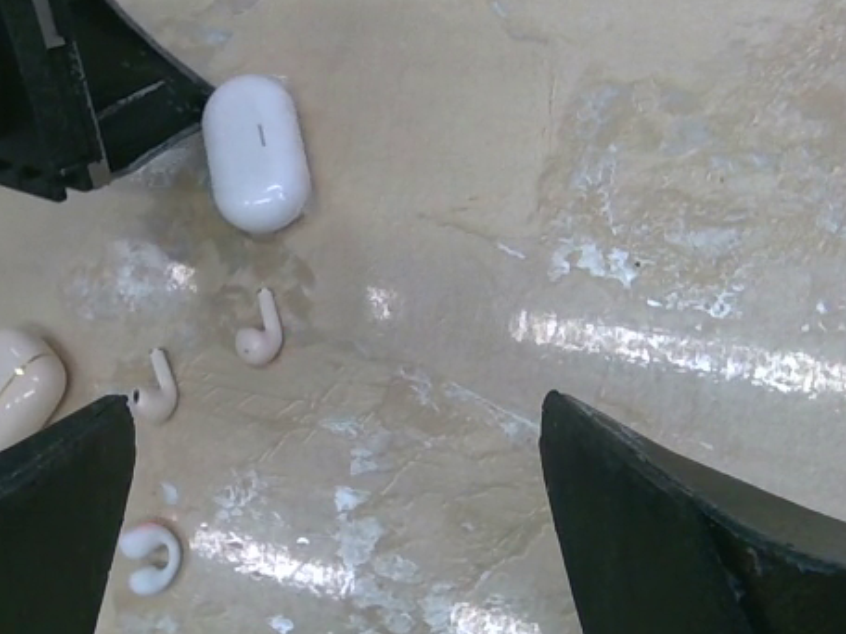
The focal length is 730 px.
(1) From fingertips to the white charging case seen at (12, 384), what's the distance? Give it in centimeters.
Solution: Roughly 20.9 centimeters
